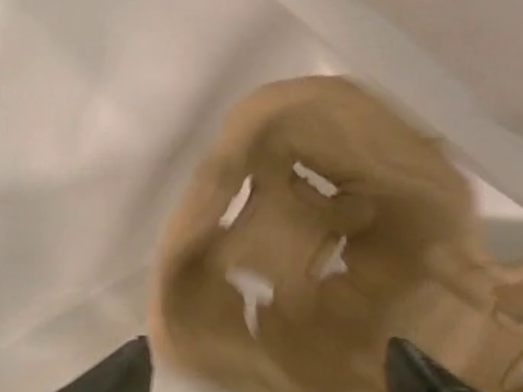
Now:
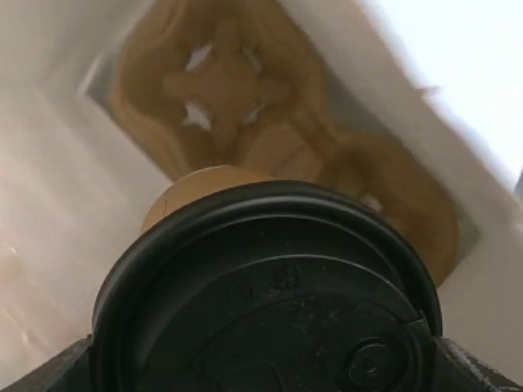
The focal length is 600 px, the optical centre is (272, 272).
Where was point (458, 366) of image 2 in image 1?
on the gripper
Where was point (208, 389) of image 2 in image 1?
moved
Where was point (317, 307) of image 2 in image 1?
moved
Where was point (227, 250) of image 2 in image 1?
moved
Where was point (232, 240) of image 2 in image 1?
moved
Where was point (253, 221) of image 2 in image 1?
moved
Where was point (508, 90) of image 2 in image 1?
out of view
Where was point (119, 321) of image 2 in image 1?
moved
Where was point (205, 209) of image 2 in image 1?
moved
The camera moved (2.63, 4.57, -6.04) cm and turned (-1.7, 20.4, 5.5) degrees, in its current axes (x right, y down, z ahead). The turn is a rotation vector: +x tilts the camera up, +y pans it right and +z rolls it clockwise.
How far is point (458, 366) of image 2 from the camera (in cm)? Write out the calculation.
Same point in image 1: it moves with the camera, so can't triangulate
Depth by eye: about 12.7 cm
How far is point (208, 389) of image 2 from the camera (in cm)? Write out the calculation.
Same point in image 1: it moved, so can't triangulate
Depth by eye: about 12.3 cm
